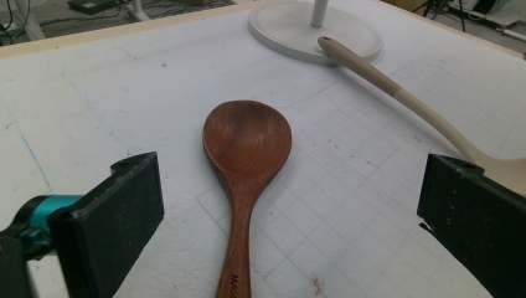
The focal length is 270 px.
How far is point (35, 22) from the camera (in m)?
1.434
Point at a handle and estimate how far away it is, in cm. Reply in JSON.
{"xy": [335, 49], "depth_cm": 33.1}
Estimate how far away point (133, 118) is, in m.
0.238
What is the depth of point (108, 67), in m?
0.288
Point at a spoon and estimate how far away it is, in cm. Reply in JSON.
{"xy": [247, 137], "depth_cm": 23.3}
